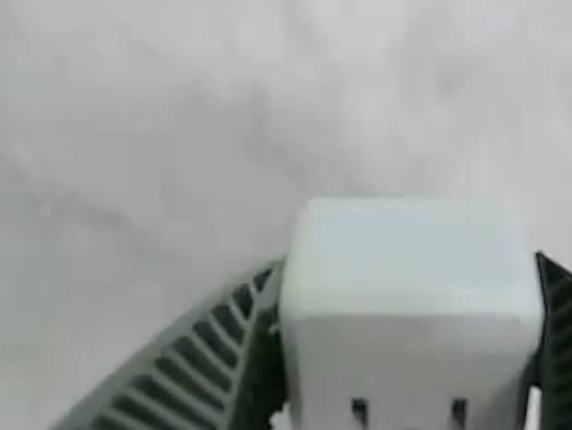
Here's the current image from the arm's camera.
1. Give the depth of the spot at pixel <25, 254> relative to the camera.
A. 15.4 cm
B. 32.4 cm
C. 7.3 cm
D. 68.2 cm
A
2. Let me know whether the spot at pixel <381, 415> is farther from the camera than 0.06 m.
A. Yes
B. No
A
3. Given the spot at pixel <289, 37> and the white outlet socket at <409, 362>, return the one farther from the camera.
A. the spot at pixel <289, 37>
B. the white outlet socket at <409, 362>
A
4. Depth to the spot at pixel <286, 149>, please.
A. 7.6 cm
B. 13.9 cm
B
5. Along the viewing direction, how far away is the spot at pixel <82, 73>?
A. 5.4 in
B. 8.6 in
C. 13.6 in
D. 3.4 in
A
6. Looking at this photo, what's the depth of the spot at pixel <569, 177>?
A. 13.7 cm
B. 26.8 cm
A
